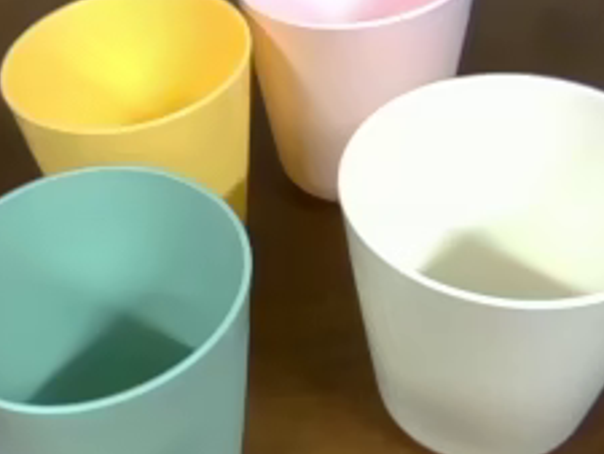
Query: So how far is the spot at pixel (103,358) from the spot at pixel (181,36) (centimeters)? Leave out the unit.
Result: 10.8
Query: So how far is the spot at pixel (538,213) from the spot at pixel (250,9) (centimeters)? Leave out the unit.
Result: 10.2
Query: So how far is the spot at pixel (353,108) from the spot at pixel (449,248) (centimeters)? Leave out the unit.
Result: 5.6
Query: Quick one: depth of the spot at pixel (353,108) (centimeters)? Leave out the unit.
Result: 28.6
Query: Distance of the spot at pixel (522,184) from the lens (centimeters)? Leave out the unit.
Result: 24.7
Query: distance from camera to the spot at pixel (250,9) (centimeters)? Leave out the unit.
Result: 26.9
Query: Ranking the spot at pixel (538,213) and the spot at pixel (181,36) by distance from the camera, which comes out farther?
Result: spot at pixel (181,36)
